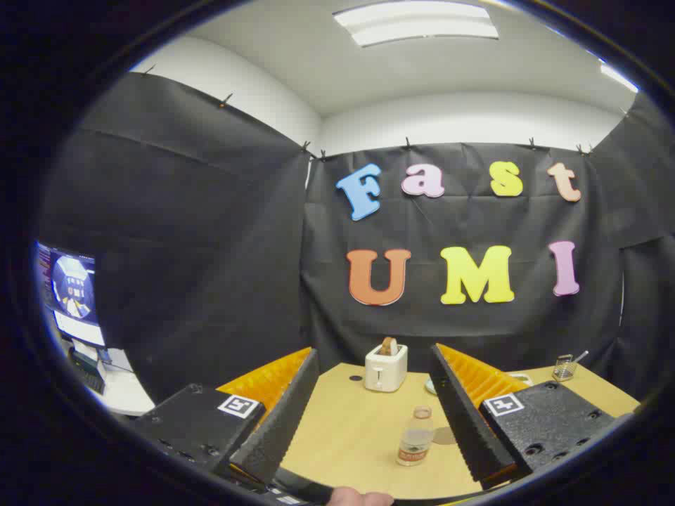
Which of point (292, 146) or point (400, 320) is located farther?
point (292, 146)

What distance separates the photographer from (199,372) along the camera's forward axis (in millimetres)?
690

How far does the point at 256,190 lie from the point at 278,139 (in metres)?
0.444

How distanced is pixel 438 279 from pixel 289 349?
0.778 m

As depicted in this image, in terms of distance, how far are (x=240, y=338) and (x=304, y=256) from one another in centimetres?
55.4

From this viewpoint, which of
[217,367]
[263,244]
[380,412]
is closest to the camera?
[380,412]

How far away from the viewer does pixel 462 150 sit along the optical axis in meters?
1.077

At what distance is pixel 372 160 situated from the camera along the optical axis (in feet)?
4.203

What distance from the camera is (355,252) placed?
1093mm

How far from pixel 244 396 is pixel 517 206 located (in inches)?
49.55

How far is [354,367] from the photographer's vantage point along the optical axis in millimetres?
849

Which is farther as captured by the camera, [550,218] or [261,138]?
[261,138]

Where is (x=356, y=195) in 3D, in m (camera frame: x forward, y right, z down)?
(1.223, 0.095, -0.365)

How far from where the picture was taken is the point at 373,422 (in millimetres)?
454

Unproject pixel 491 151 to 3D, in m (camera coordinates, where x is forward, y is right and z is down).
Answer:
(1.002, 0.865, -0.708)

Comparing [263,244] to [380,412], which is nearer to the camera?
[380,412]

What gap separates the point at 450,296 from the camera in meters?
0.880

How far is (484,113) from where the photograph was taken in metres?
1.447

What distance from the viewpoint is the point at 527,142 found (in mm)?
943

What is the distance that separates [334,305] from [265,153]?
0.976m

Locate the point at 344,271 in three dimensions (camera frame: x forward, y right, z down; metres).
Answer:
(1.090, 0.031, 0.101)

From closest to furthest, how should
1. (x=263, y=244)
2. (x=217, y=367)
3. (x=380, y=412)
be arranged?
(x=380, y=412) < (x=217, y=367) < (x=263, y=244)

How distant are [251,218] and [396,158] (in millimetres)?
890
